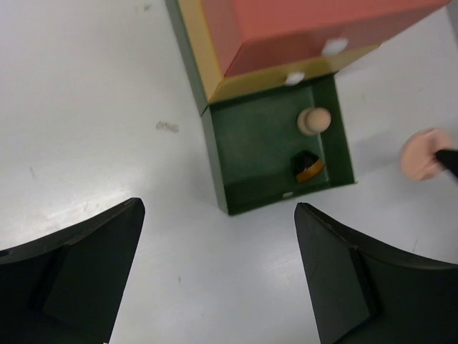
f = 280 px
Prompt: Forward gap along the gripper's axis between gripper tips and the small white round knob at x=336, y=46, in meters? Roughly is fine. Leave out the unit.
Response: 0.15

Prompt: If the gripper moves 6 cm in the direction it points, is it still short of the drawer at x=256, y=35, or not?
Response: Yep.

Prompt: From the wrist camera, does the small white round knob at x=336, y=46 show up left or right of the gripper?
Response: right

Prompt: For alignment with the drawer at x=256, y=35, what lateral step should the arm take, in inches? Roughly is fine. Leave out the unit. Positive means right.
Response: 1

